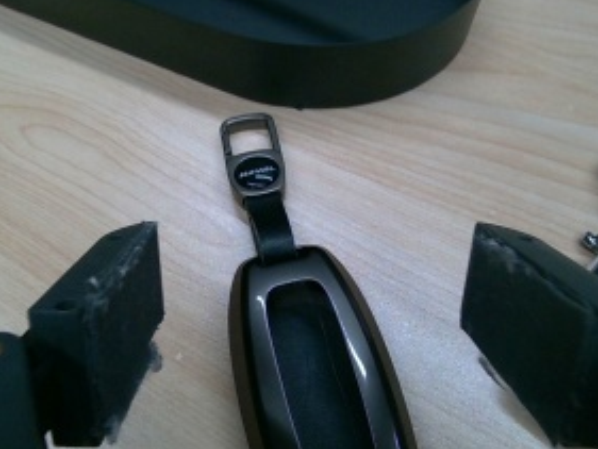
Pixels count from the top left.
So how far away from us is the dark key fob at (320, 381) in this picture? A rough figure will do. -> The camera is 115 millimetres from the dark key fob at (320, 381).
Tell me: the point at (233, 303) or the point at (345, 230), which is nearer the camera? -> The point at (233, 303).
Which one is farther, camera-wise: the point at (184, 124) or the point at (439, 420)? -> The point at (184, 124), by depth.
The point at (22, 111) is how far from the camera? A rough figure will do. -> Around 187 millimetres.
Quick one: depth of the point at (60, 67)? A rough figure will do. -> It's roughly 202 millimetres from the lens.
